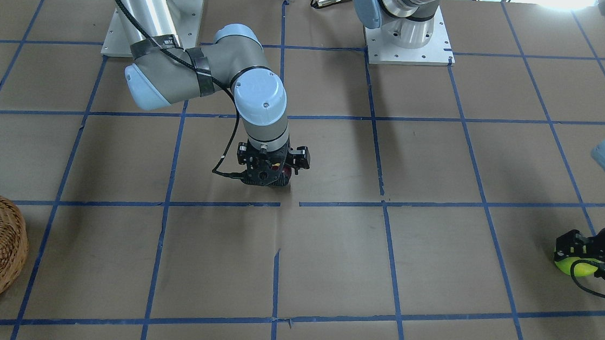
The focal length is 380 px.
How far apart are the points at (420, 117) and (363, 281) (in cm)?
45.3
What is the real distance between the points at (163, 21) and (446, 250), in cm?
70.8
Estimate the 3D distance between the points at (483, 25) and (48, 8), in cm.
131.9
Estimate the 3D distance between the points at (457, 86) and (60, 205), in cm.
102.8
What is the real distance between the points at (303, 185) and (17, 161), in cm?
66.5
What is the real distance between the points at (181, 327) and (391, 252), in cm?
44.5
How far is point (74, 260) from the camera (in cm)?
77.1
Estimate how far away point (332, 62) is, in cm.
107.5
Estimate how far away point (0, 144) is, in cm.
89.9
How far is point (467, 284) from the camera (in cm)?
78.4
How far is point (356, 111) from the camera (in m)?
0.991
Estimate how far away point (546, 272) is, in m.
0.802
